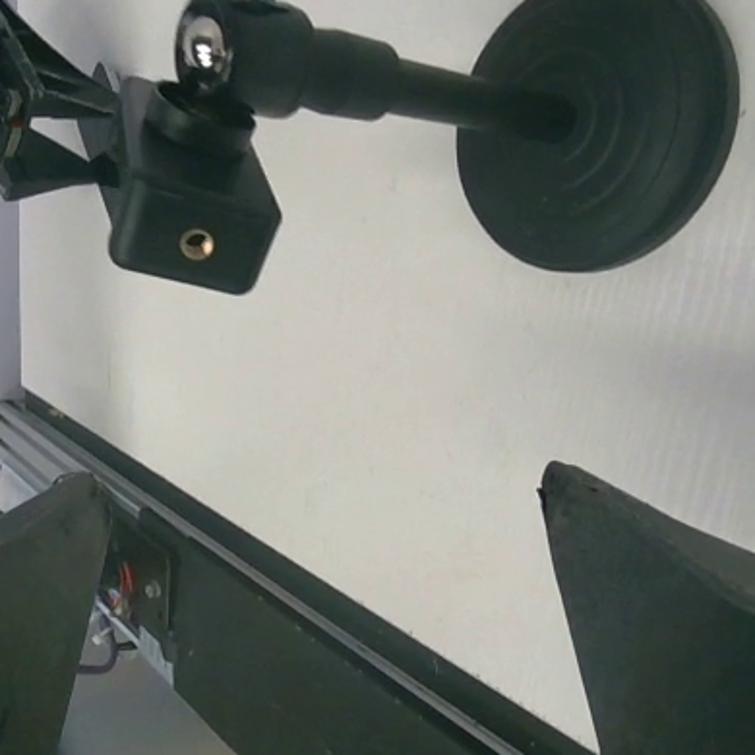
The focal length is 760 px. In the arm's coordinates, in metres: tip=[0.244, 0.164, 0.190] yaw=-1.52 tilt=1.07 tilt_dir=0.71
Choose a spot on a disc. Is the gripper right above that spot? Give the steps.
Disc: pixel (620, 41)
Spot straight below the gripper: (709, 400)
Gap right in the image ≈ -0.031 m
Gap up in the image ≈ 0.128 m
Image right, in the arm's axes = (cos(yaw), sin(yaw)) = (cos(-1.52), sin(-1.52)) = (0.051, -0.999)
Image up, in the arm's axes = (-sin(yaw), cos(yaw)) = (0.999, 0.051)
Move = gap right * image right + gap up * image up = -0.031 * (0.051, -0.999) + 0.128 * (0.999, 0.051) = (0.126, 0.037) m
Goal = tip + move = (0.244, 0.164) + (0.126, 0.037) = (0.370, 0.201) m
Distance to move = sqrt(0.126^2 + 0.037^2) = 0.131 m
Lined up (within 0.02 m)? 0.131 >= 0.02, so no
